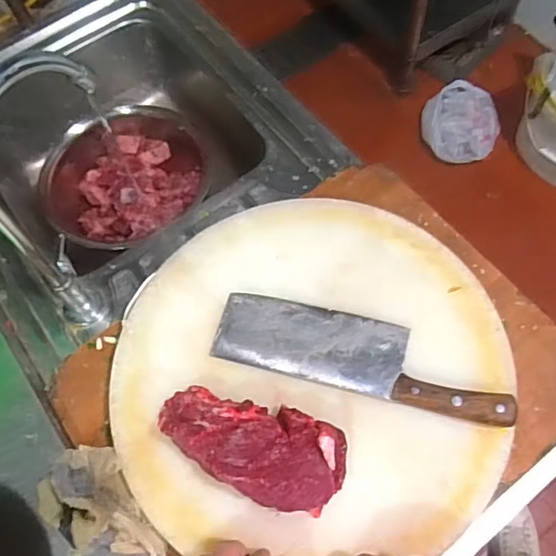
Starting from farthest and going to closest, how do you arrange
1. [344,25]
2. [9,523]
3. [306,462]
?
[344,25], [9,523], [306,462]

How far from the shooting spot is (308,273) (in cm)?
60.1

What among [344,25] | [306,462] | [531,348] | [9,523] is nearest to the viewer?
[306,462]

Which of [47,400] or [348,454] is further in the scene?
[47,400]

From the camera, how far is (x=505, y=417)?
1.656ft

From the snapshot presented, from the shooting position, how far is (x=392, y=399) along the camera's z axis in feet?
1.73

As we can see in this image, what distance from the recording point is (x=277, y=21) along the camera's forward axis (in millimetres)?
2112

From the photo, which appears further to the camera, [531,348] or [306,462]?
[531,348]

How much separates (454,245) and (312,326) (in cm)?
22.2

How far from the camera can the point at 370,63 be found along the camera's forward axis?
1857 millimetres

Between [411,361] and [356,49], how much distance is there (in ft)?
5.34

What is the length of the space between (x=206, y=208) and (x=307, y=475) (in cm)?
42.3

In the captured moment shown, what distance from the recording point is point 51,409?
2.010ft

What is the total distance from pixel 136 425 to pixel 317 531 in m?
0.21

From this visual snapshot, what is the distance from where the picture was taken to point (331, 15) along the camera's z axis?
194.7cm

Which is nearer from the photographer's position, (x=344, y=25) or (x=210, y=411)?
(x=210, y=411)

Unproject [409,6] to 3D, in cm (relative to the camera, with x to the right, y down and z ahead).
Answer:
(40.8, -84.1, 164.8)

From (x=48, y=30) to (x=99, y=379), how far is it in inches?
25.49

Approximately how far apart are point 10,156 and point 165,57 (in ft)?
1.12

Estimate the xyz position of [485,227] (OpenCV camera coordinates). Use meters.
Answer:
(0.720, -0.175, 1.822)

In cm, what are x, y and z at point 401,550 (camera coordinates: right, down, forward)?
(11.2, 24.7, 47.6)

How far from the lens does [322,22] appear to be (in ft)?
6.56

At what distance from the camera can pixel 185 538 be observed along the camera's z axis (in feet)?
1.64
